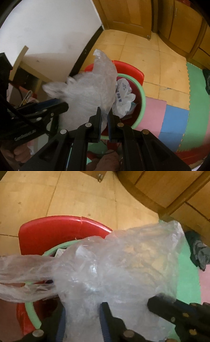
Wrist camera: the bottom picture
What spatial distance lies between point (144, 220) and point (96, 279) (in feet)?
3.71

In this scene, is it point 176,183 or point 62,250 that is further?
point 176,183

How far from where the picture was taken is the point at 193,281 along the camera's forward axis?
1.17 meters

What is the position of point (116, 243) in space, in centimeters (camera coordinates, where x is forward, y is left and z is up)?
(17.9, -1.5, 1.6)

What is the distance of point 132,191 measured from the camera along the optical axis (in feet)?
3.95

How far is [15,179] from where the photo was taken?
2.851 feet

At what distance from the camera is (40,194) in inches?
35.22

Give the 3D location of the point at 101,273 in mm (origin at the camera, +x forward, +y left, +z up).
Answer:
(149, 4, -18)

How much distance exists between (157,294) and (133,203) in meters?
1.19

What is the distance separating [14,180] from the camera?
2.826ft

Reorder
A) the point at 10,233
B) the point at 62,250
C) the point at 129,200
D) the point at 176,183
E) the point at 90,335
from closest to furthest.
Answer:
the point at 90,335 → the point at 62,250 → the point at 10,233 → the point at 176,183 → the point at 129,200

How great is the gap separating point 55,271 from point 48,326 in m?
0.07

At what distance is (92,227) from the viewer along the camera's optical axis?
34.8cm

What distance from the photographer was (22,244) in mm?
311

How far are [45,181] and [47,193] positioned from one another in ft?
0.48

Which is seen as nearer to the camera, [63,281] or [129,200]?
[63,281]

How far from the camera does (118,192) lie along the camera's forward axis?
1195 millimetres

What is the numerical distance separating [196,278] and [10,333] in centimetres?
152.9

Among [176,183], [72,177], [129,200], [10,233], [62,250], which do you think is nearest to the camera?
[62,250]

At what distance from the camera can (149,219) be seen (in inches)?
47.57

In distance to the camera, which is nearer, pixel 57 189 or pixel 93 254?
pixel 93 254

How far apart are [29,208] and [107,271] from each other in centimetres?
89.2

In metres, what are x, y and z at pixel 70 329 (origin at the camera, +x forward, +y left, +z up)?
(0.121, 0.031, -0.068)
